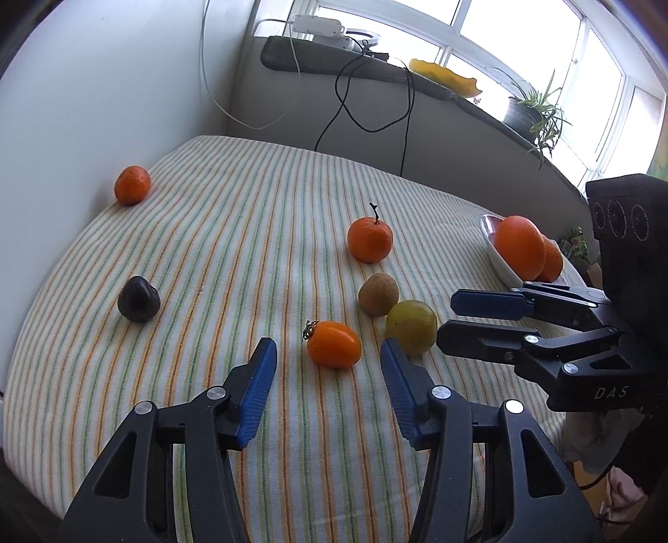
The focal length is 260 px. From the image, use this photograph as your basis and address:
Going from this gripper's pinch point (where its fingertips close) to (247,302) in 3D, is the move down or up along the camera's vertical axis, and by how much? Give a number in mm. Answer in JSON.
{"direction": "up", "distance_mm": 20}

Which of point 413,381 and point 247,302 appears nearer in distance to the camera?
point 413,381

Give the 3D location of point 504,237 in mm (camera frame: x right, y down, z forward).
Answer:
(189, -44, 229)

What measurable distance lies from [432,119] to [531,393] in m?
0.561

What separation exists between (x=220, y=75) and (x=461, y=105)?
20.24 inches

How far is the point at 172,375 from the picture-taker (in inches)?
3.99

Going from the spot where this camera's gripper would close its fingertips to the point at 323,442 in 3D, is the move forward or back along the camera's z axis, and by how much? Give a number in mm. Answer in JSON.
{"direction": "back", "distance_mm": 29}

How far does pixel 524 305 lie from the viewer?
132 mm

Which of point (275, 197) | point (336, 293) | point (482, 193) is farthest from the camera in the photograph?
point (482, 193)

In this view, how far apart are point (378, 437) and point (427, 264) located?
0.166m

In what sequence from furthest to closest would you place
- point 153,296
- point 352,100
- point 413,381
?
1. point 352,100
2. point 153,296
3. point 413,381

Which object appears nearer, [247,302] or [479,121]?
[247,302]

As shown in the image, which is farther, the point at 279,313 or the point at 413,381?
the point at 279,313

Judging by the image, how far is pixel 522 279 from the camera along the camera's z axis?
218mm

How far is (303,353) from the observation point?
13.3 centimetres

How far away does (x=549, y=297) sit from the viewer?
125 millimetres

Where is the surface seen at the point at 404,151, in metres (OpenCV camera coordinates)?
(0.176, -0.296, 0.531)

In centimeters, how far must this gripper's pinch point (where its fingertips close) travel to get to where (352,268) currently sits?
7.8

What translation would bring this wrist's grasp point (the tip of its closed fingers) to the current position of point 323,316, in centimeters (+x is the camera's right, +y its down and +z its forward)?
(-0.3, -1.1, 2.4)

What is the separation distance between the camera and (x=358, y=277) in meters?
0.187

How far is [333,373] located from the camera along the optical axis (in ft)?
0.421

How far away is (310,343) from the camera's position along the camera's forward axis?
0.126m

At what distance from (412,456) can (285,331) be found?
99 millimetres

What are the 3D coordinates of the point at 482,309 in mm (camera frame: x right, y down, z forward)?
(103, 21, 150)

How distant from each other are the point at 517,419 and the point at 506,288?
237 mm

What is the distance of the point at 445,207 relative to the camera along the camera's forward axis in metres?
0.343

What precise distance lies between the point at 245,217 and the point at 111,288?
12.1 centimetres
